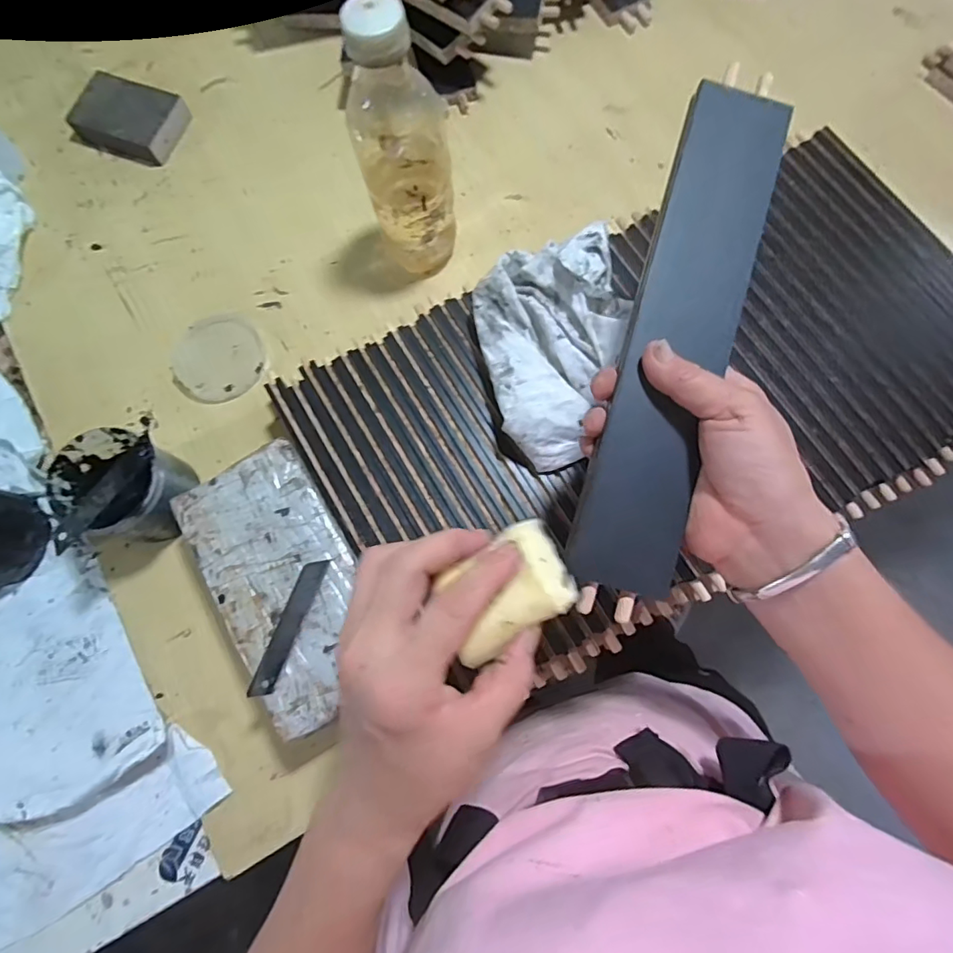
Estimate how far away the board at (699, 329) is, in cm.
28.7
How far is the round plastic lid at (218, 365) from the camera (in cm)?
49.3
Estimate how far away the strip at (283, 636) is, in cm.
37.4
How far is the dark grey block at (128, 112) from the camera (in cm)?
54.8
